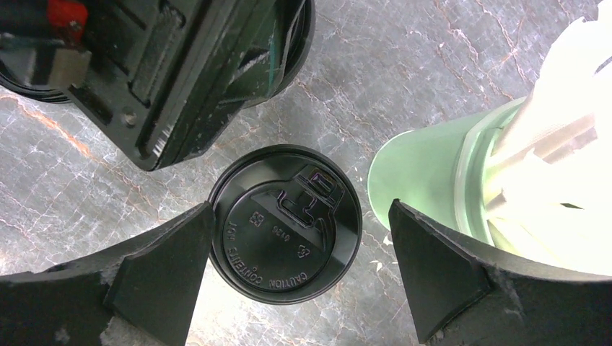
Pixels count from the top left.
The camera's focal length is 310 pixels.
the mint-green cup at pixel (x=428, y=166) fingertip range - 9.0 centimetres
